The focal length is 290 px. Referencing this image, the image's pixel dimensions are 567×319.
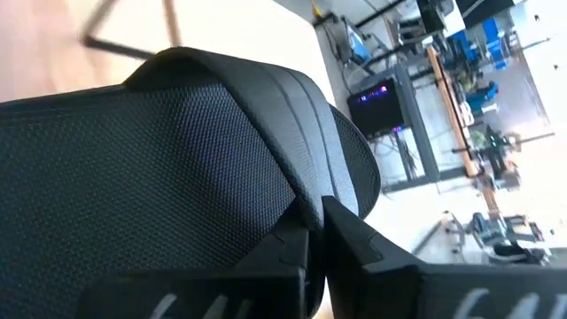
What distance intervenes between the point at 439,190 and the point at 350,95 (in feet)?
7.954

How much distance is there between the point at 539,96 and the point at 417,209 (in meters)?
2.509

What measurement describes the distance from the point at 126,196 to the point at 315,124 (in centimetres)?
8.2

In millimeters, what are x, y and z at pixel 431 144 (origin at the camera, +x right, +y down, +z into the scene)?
(1381, -147, 2788)

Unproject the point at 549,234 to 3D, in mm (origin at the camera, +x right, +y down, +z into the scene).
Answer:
(3595, 1030, 3919)

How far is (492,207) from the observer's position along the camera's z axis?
4.340m

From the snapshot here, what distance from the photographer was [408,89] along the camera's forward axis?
2.765m

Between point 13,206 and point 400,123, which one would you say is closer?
point 13,206

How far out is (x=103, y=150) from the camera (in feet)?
0.366

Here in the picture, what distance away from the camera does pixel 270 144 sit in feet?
0.290

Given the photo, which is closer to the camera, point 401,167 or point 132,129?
point 132,129

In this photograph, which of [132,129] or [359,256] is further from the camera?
[132,129]

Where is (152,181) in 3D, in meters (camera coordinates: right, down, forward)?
(-0.057, 0.009, 0.118)

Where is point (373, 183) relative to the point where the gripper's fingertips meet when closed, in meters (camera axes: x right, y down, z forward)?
(0.035, -0.005, 0.047)

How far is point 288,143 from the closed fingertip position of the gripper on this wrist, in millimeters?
31

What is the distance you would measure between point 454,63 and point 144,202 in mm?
3464

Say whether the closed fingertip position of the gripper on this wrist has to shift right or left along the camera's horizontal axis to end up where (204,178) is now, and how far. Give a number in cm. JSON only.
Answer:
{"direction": "left", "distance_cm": 4.9}

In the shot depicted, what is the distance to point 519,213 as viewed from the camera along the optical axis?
4128 mm

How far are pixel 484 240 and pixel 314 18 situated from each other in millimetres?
3860

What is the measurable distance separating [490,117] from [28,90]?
5353 mm

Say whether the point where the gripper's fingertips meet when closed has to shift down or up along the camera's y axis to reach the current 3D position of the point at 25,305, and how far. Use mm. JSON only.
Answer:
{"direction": "down", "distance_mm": 28}

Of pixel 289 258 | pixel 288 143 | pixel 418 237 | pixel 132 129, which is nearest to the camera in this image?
pixel 289 258

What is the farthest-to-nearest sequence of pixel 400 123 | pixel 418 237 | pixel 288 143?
pixel 418 237
pixel 400 123
pixel 288 143

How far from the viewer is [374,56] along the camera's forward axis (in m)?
3.460

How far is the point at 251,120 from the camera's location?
0.090 meters

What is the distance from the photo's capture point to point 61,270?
0.098 metres

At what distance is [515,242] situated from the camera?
3.970 meters
